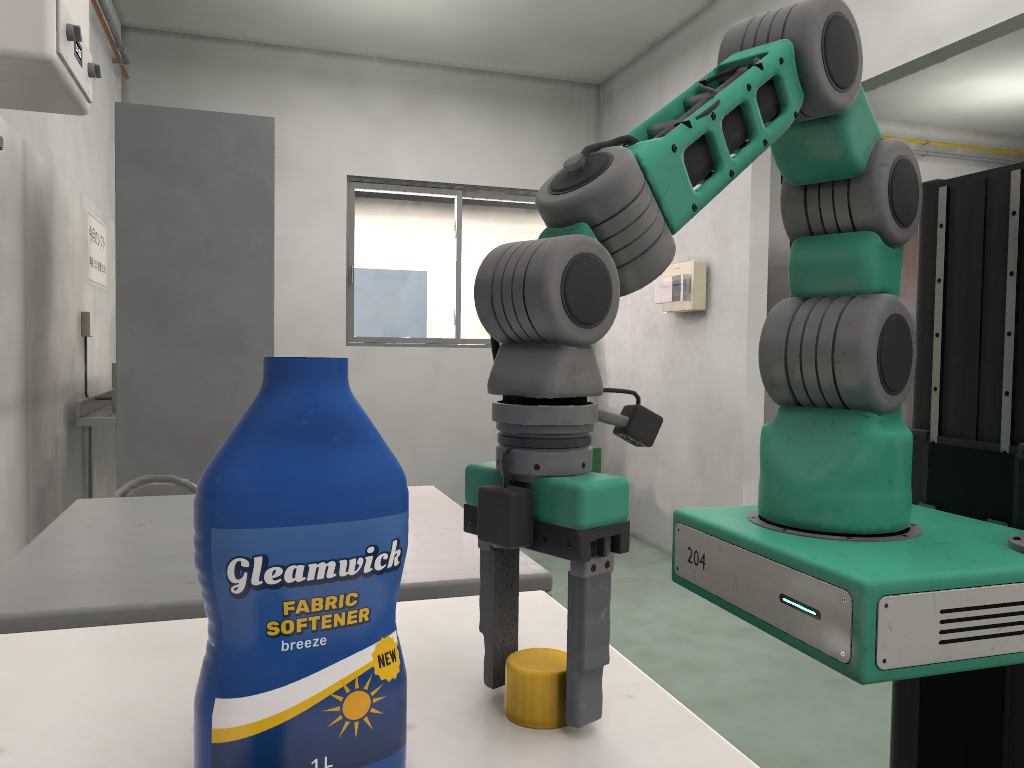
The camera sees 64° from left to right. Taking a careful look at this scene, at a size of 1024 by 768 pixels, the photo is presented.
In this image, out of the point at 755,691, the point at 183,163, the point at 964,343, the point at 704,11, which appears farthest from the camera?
the point at 704,11

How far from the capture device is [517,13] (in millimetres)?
4184

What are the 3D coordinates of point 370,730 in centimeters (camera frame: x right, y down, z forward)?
(-7.4, 18.2, 43.1)

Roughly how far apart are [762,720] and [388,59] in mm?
4062

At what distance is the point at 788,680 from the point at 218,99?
160.03 inches

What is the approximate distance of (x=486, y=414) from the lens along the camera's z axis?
5.144 metres

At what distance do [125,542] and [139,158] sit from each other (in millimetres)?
1777

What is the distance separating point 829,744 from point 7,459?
242.5 centimetres

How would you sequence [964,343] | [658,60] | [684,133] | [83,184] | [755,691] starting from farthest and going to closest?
[658,60] → [83,184] → [755,691] → [964,343] → [684,133]

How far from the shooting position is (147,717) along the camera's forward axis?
1.757ft

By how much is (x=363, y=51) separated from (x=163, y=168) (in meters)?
2.638

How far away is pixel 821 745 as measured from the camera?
229.9 centimetres

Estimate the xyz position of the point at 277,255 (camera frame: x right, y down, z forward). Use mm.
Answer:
(-1343, -736, 4716)

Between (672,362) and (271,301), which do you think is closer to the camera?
(271,301)

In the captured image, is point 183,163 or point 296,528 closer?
point 296,528

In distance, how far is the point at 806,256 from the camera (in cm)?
80.6

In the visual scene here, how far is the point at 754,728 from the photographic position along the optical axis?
7.863 ft

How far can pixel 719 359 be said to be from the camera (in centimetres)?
395.1

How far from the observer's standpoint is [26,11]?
1.499 m

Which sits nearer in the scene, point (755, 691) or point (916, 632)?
point (916, 632)

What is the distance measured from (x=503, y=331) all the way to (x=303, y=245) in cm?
445.4

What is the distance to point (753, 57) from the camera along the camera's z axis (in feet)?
2.216

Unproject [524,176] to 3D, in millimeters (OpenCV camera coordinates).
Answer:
(78, -1299, 5152)
